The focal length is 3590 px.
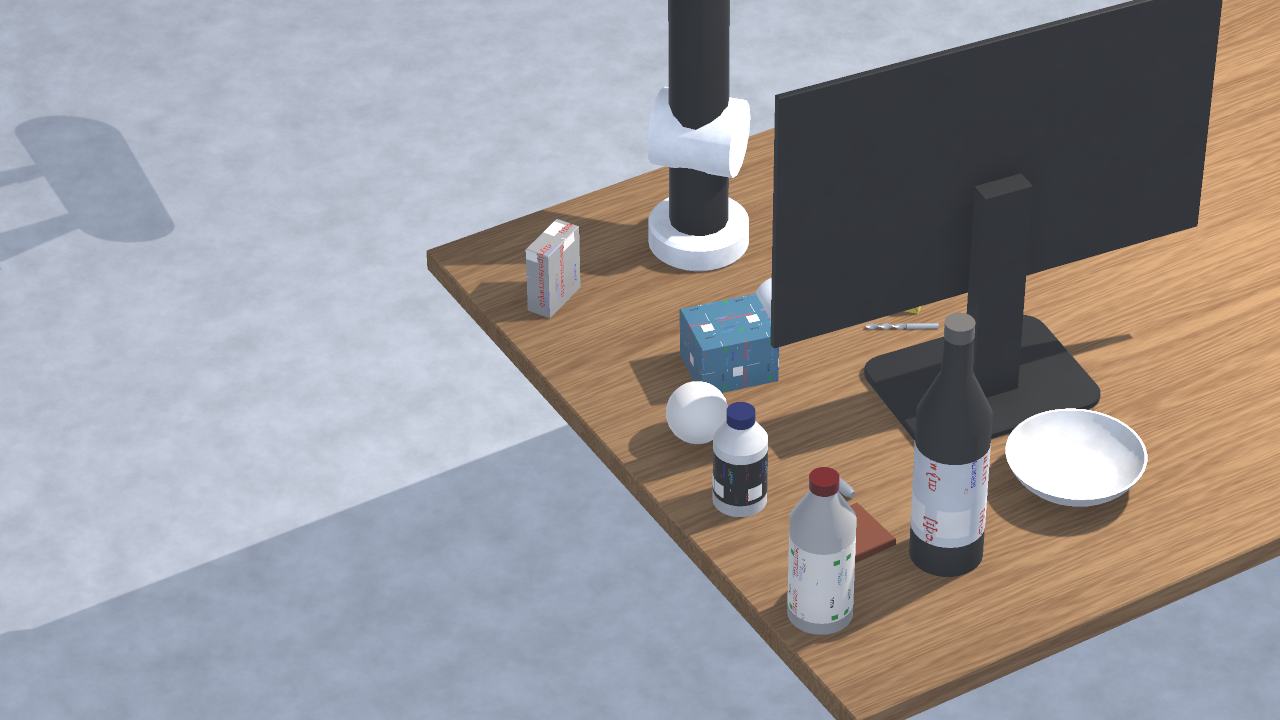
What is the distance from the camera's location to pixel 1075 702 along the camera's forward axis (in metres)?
4.51

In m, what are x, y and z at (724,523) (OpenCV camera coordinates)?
(0.088, 0.170, 3.730)

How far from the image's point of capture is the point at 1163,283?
4.04 metres

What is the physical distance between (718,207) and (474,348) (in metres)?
1.10

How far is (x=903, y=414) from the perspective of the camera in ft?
12.63

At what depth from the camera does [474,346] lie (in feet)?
16.68

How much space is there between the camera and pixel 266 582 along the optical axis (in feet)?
15.42

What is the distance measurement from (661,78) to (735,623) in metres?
1.25

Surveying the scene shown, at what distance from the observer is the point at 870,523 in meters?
3.72

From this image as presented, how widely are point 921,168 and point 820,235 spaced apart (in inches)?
4.89

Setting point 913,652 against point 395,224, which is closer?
point 913,652

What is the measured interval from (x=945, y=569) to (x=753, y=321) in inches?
15.48

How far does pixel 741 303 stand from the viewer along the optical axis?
3913 millimetres

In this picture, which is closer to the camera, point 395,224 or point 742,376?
point 742,376

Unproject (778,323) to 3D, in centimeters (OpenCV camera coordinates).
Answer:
(14.3, -3.8, 371.3)

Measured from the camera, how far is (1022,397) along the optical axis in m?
3.87

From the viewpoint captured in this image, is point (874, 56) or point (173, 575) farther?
point (874, 56)

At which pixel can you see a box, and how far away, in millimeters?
[729,343], 3859 millimeters

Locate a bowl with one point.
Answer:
(1076, 456)
